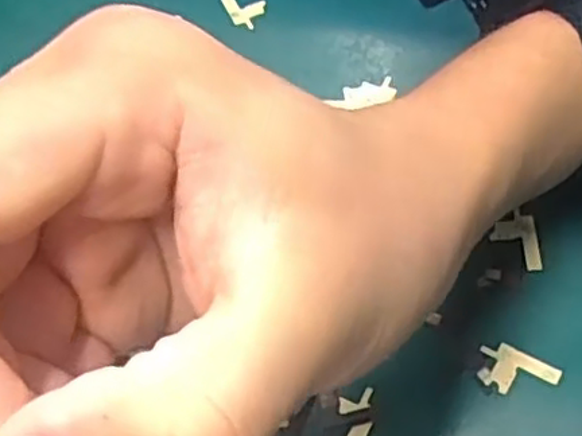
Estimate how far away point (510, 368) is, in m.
0.268
